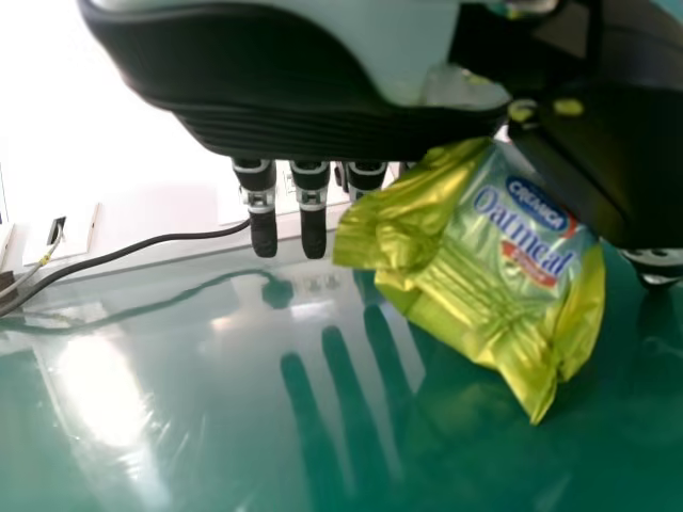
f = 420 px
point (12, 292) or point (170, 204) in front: point (12, 292)
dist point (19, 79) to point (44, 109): 70 millimetres
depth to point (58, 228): 428 millimetres
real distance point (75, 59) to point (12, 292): 319 millimetres
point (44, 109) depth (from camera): 446 millimetres
